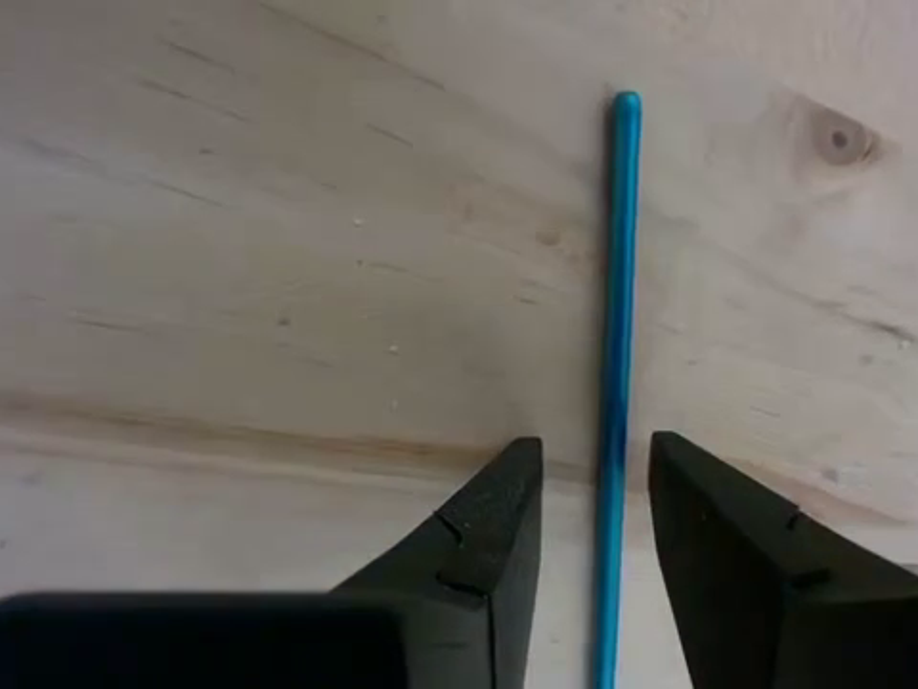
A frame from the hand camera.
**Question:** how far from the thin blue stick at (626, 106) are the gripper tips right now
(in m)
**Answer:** The gap is 0.058 metres.

